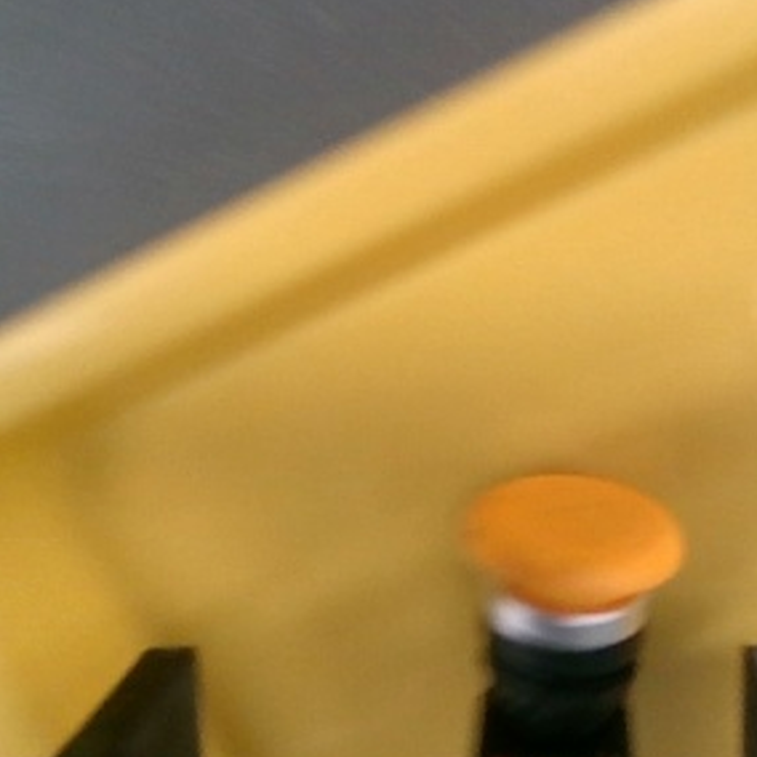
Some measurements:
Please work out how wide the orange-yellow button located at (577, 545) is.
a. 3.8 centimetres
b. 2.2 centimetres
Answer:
a.
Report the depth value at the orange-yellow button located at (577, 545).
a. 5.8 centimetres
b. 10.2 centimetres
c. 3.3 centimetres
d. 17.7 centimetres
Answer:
d.
